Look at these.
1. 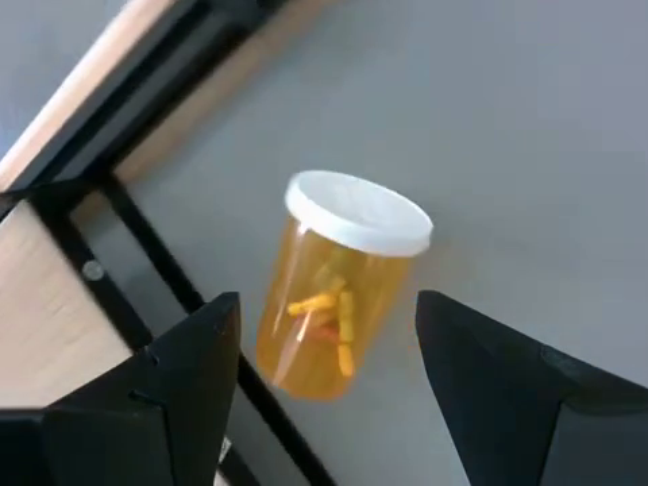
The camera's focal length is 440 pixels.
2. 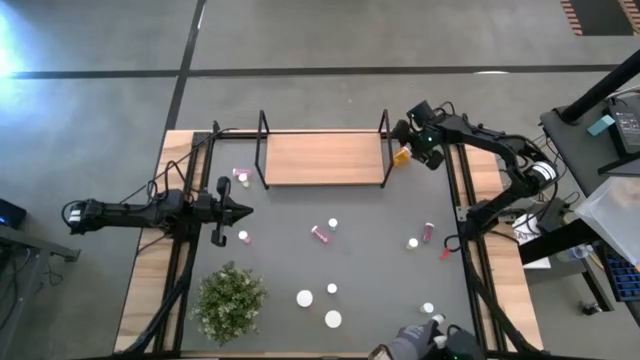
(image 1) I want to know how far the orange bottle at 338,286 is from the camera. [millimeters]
124
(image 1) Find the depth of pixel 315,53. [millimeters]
144
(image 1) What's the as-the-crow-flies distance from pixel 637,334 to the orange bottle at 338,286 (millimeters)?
97
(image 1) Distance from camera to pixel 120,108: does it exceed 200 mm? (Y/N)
N
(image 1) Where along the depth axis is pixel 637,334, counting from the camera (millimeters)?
142
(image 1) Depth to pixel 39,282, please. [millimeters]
150
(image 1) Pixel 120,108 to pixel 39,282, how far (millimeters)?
69
